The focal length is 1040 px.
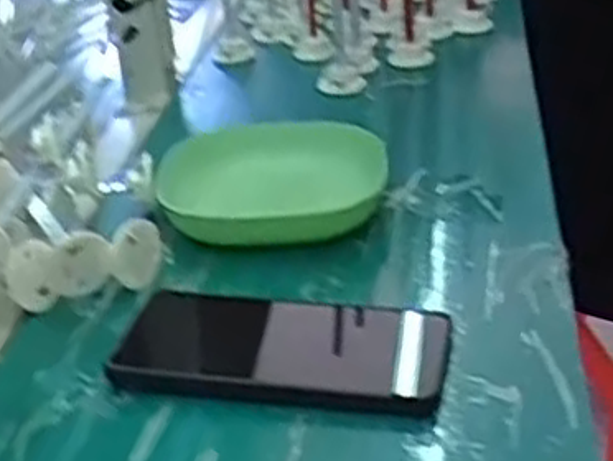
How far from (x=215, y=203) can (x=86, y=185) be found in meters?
0.090

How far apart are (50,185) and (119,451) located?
0.806 feet

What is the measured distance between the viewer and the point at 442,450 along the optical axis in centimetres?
45.2

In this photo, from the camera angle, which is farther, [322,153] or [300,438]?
[322,153]

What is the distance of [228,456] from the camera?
0.458 metres

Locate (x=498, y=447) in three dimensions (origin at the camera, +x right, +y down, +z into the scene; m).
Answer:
(0.085, 0.096, 0.456)

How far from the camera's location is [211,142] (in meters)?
0.690

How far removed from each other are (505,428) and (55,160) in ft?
1.169

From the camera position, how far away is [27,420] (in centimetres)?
50.6

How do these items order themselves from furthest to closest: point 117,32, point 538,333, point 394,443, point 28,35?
point 28,35
point 117,32
point 538,333
point 394,443

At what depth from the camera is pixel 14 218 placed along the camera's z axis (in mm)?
622

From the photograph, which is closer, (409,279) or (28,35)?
(409,279)

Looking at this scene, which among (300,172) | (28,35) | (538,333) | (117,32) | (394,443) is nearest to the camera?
(394,443)

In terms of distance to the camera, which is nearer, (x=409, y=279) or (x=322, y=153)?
(x=409, y=279)

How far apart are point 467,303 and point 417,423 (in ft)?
0.350

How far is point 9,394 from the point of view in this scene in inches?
20.67

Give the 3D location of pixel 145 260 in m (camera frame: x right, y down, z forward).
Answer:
(-0.093, 0.018, 0.600)

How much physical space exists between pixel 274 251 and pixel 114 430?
0.585 ft

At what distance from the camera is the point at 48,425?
0.500 metres

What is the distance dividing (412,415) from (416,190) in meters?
0.251

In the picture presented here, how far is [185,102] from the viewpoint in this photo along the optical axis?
0.923m

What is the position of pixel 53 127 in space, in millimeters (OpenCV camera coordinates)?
(-164, -67, 678)

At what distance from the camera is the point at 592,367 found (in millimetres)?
1503
